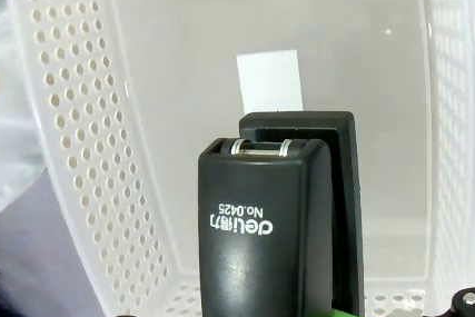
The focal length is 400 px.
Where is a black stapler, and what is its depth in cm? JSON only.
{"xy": [257, 288], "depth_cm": 9.1}
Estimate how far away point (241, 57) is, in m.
0.224
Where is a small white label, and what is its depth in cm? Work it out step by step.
Location: (268, 83)
Endpoints: (239, 85), (299, 79)
Span in pixels = sqrt((299 - 239)^2 + (85 - 79)^2) = 60 px
Real span ≈ 3.5 cm
Depth = focal length * real span / span in pixels = 400 * 3.5 / 60 = 23.3 cm
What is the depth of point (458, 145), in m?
0.163
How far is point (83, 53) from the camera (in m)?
0.216
